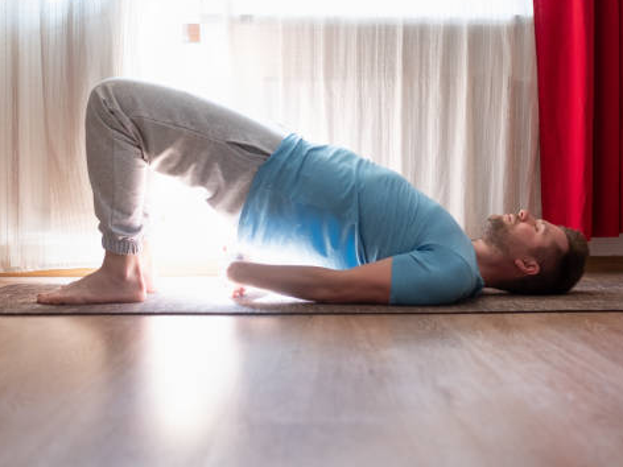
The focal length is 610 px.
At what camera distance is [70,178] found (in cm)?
246

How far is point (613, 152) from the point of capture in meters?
2.48

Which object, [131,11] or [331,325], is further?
[131,11]

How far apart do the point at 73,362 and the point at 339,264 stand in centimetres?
84

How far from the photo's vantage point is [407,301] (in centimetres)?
159

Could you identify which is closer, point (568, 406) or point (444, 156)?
point (568, 406)

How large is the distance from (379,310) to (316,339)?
33cm

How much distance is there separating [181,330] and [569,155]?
182 centimetres

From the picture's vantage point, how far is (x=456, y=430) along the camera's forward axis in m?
0.73

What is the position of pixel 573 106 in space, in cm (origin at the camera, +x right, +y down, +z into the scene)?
(106, -52, 247)

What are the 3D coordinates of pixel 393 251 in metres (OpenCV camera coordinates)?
(0.22, 0.05, 1.63)

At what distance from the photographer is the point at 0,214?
2478 mm

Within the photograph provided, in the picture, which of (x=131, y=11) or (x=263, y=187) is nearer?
(x=263, y=187)

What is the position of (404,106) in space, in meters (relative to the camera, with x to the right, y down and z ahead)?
(0.38, -0.53, 2.52)

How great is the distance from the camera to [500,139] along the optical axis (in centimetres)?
253

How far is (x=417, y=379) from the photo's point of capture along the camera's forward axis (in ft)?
3.14

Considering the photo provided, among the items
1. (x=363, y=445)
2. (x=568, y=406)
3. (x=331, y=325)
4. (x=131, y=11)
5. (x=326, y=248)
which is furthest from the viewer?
(x=131, y=11)

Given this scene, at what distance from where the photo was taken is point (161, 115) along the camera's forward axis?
1.58 meters

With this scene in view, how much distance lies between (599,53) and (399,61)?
0.82m

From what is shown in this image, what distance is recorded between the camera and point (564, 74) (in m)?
2.48

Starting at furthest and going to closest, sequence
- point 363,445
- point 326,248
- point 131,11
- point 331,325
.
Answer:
point 131,11
point 326,248
point 331,325
point 363,445

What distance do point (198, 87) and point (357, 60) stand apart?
652 millimetres

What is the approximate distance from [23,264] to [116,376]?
1735 mm
